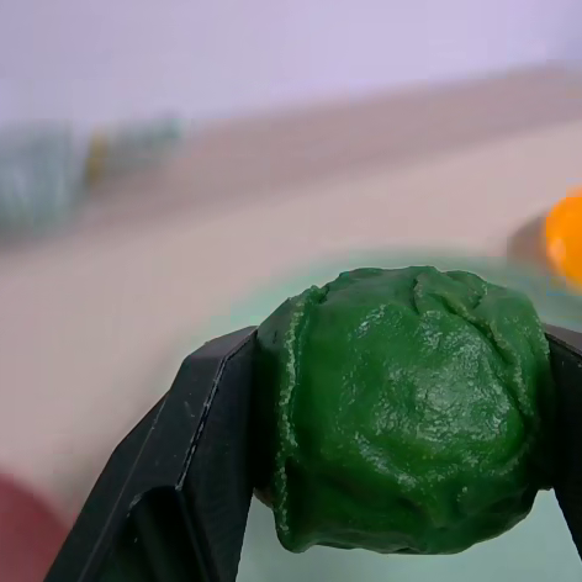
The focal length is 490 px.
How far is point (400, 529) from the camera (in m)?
0.073
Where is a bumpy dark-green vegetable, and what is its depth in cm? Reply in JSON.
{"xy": [405, 393], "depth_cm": 7.5}
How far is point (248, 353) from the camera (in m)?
0.086
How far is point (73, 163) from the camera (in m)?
0.338
